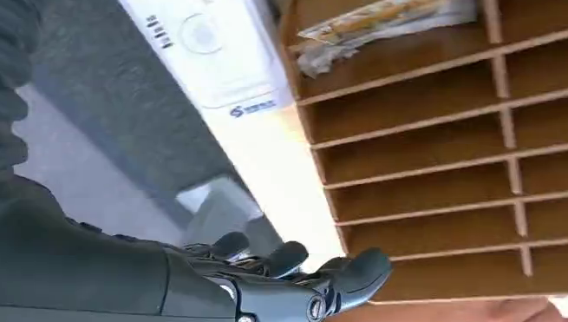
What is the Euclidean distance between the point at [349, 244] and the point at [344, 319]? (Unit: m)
0.327 m
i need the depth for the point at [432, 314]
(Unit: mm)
460 mm
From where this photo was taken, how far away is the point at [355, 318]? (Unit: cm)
51.2 cm
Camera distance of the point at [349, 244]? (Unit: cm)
24.2 cm
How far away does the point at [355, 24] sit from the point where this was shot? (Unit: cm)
19.8 cm
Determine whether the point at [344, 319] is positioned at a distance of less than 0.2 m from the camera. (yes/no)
No
